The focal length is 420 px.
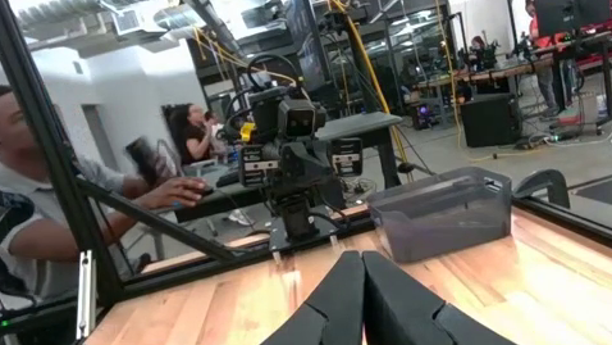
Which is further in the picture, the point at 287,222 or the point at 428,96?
the point at 428,96

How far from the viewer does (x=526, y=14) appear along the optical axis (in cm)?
435.8

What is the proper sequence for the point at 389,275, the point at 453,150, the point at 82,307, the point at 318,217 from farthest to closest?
the point at 453,150, the point at 318,217, the point at 82,307, the point at 389,275

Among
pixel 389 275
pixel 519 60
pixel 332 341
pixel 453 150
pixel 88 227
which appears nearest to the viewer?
pixel 332 341

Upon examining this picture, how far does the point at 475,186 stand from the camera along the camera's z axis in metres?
0.57

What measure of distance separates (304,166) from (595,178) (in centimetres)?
312.3

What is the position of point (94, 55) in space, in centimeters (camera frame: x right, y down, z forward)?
(-231.0, -126.8, 471.7)

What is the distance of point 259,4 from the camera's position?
4412mm

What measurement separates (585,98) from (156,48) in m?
4.55

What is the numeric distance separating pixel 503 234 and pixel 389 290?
22.36 inches

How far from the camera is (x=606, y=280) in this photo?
0.42 m

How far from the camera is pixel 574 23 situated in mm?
3563

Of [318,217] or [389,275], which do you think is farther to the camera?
[318,217]

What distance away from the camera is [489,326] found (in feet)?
1.30

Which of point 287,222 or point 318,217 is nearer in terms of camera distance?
point 287,222

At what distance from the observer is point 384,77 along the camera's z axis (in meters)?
4.72

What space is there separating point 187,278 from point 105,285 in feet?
0.46

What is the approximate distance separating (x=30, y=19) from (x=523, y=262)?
482.2cm

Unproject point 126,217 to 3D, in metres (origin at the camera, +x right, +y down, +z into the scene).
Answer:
(-0.342, 0.086, 0.806)

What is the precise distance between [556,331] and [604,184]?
2.98 m

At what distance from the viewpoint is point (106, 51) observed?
472.4 cm

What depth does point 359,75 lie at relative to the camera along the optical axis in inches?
60.05

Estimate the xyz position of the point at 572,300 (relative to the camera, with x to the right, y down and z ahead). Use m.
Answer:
(0.272, 0.130, 0.399)
